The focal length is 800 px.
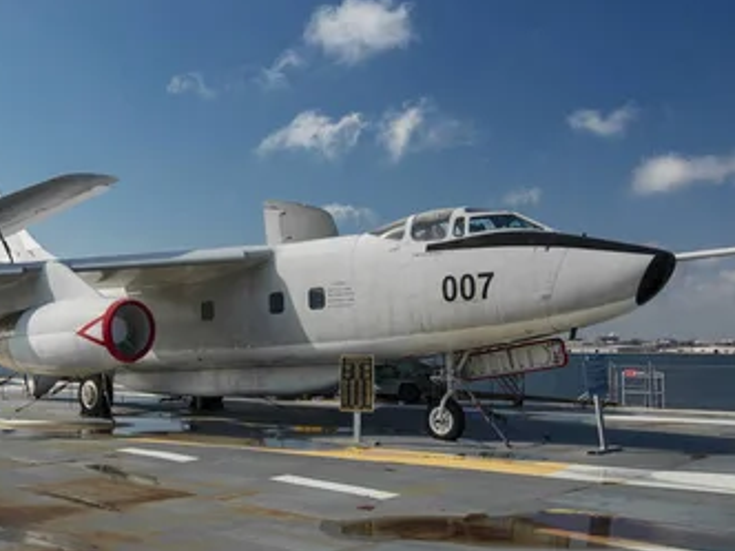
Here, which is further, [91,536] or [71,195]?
[71,195]

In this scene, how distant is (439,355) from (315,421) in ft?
14.5

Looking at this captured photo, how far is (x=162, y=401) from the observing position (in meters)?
23.1

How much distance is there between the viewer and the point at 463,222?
13.0 meters

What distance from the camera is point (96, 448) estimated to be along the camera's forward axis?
1169cm

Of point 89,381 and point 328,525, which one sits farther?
point 89,381

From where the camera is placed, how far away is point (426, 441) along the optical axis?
13314mm

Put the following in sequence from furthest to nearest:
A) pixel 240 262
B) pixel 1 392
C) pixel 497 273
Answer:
1. pixel 1 392
2. pixel 240 262
3. pixel 497 273

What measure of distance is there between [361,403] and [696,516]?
5.86 metres

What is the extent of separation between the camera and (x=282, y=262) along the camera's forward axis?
15.0 metres

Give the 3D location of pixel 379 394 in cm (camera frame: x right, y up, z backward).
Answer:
(34, -366, -2442)

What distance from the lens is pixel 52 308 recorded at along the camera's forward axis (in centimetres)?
1493

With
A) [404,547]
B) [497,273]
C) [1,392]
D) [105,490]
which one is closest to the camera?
[404,547]

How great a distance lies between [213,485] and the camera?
866 cm

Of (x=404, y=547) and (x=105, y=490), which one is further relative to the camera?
(x=105, y=490)

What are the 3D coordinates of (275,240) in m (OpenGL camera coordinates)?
(-1.94, 0.73, -16.60)

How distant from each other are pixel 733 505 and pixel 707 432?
25.3 ft

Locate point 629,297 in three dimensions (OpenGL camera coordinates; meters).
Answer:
(3.63, -0.32, -11.64)

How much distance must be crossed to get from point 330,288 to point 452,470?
492 centimetres

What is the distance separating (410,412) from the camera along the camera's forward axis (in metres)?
19.3

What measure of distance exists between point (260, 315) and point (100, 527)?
8731 mm

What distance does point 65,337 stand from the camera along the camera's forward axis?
14.3 meters

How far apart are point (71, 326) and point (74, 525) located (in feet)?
27.7
